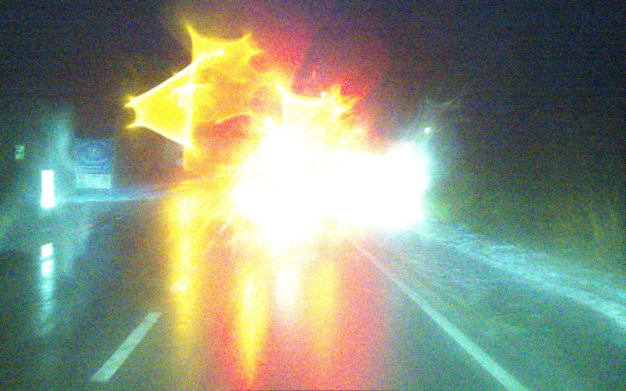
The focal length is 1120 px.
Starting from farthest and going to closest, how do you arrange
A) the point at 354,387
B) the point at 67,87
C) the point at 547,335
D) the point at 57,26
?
the point at 57,26
the point at 67,87
the point at 547,335
the point at 354,387

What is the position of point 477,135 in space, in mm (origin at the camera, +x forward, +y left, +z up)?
(31557, -4707, 1569)

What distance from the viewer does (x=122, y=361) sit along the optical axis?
891cm

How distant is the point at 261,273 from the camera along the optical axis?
19.9 meters

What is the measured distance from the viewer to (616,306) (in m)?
11.8

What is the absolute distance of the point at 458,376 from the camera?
841cm

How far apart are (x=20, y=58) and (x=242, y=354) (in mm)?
29429

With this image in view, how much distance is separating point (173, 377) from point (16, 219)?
1965 cm

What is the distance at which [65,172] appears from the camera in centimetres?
3106

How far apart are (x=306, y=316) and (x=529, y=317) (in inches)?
351

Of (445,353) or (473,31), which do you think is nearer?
(445,353)

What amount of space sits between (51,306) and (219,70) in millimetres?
40226

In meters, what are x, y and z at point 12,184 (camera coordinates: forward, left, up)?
(30.67, 8.20, 0.19)

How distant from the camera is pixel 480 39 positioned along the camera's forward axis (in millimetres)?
37868

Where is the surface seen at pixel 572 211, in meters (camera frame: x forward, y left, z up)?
(20.61, -4.82, -0.36)

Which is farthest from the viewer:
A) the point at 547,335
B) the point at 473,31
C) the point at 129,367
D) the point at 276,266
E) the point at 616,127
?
the point at 473,31

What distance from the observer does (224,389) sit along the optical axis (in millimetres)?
7713

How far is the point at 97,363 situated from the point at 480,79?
104 feet

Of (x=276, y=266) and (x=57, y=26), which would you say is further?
(x=57, y=26)

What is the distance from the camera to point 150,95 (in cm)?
6848

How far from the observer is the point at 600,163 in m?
16.7

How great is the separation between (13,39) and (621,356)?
94.5ft

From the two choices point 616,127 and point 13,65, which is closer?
point 616,127
